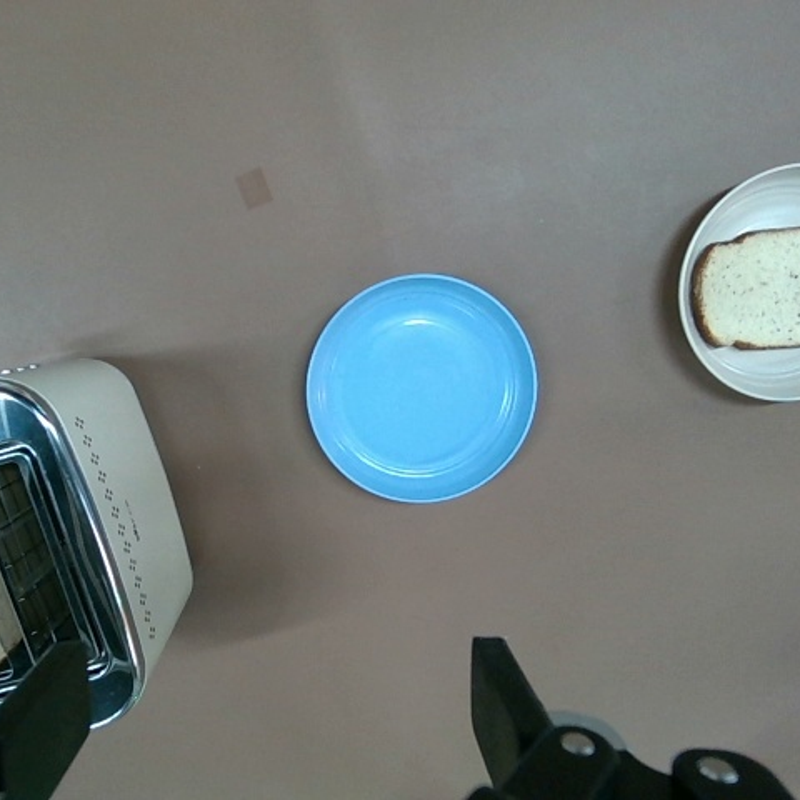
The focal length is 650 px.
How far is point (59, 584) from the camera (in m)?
0.437
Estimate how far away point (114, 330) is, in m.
0.571
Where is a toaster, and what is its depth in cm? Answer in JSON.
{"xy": [37, 454], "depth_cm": 40.5}
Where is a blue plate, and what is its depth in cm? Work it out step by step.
Pixel: (422, 384)
Opposite edges: (307, 389), (537, 389)
Size in pixels = 537 - 307 = 230 px
True size ≈ 19.9 cm
Distance from the camera = focal length * true size / size in pixels = 650 * 19.9 / 230 = 56.2 cm
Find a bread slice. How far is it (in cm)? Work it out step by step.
Pixel: (770, 287)
Opposite edges: (770, 230), (776, 347)
Size in pixels = sqrt((776 - 770)^2 + (347 - 230)^2) = 117 px
True size ≈ 9.9 cm
Distance from the camera = focal length * true size / size in pixels = 650 * 9.9 / 117 = 55.0 cm
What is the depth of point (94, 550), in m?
0.418
